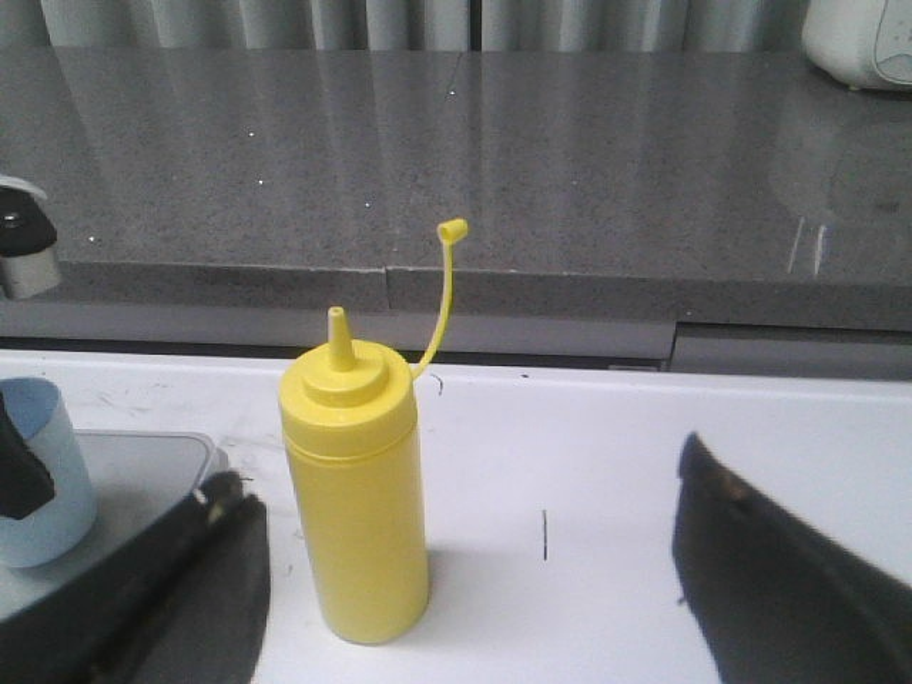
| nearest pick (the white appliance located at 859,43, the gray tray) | The gray tray |
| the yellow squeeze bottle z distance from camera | 0.296 meters |
